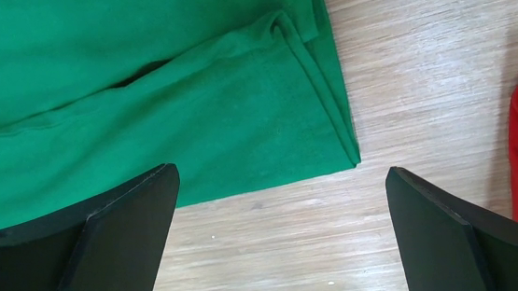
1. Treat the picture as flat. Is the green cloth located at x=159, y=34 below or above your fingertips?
above
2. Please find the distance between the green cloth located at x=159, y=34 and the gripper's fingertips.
13.0 cm
